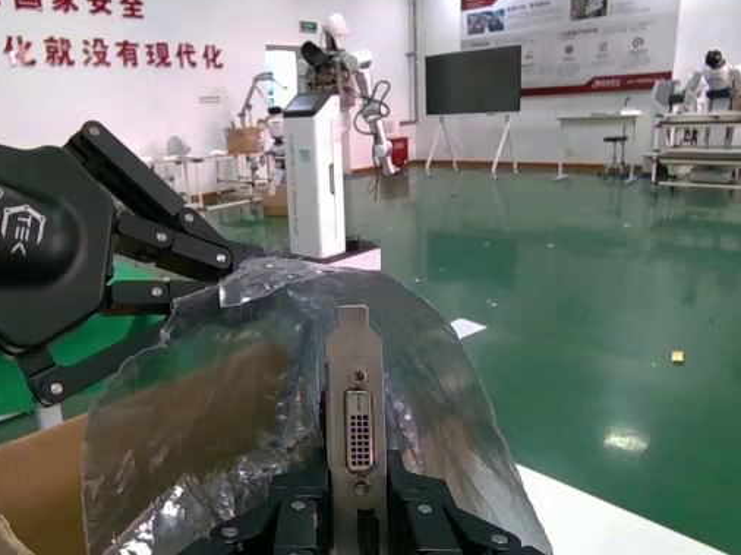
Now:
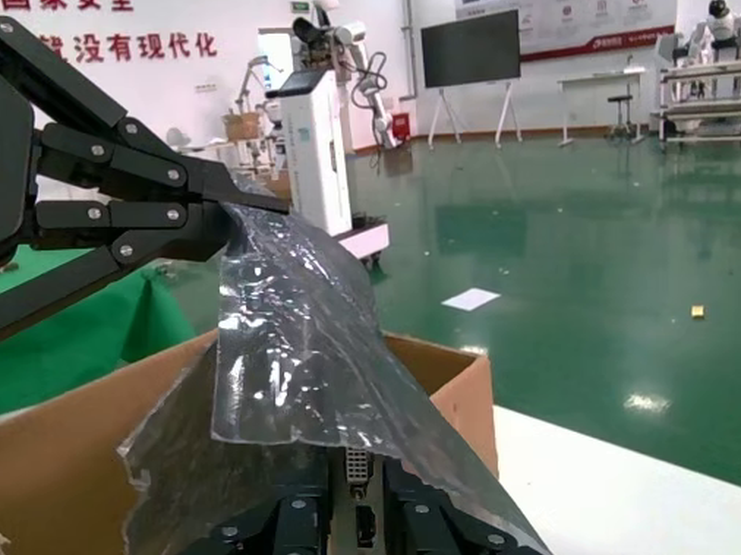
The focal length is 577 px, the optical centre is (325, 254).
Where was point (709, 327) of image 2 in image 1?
[689, 372]
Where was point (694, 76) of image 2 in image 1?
[688, 123]
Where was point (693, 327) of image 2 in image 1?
[673, 371]
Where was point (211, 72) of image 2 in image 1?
[216, 84]
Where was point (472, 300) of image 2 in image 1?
[459, 331]
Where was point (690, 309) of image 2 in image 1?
[670, 354]
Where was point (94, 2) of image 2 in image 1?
[105, 7]
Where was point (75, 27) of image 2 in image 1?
[85, 30]
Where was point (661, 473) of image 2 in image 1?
[627, 523]
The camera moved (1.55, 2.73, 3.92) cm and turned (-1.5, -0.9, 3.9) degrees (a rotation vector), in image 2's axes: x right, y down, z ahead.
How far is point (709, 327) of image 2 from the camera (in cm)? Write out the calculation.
Same point in image 1: (689, 372)
Lens distortion: small
Without the rotation = (689, 372) rotated by (1.5, 0.9, -3.9) degrees = (707, 332)
Disparity in y = 332 - 327 = 5 px, too small to triangulate
Depth ~ 221.8 cm
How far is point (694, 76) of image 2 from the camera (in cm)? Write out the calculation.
Same point in image 1: (688, 123)
Lens distortion: small
Without the rotation = (688, 123) rotated by (1.5, 0.9, -3.9) degrees = (693, 80)
Disparity in y = 80 - 76 = 4 px, too small to triangulate
Depth ~ 523.6 cm
